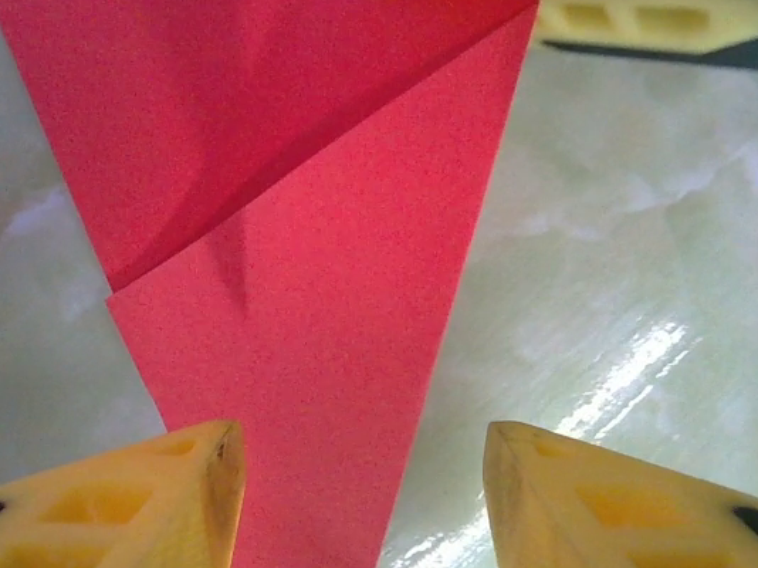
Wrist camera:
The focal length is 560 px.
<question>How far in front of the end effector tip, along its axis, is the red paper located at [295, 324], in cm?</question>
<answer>Roughly 2.9 centimetres ahead of the tips.</answer>
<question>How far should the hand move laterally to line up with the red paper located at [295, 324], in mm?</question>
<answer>Approximately 15 millimetres to the left.</answer>
